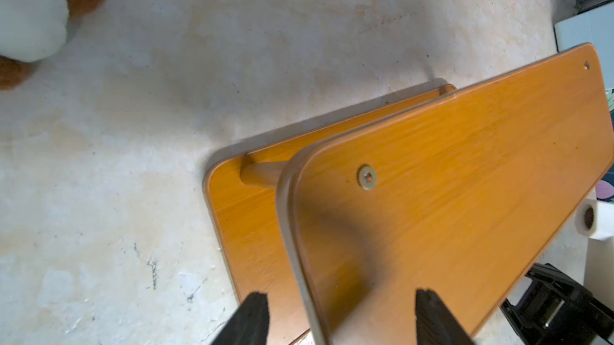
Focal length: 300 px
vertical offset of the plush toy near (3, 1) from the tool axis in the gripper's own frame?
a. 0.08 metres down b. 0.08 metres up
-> b.
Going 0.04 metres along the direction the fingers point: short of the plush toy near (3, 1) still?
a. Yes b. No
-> a.
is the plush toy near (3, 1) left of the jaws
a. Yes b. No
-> a.
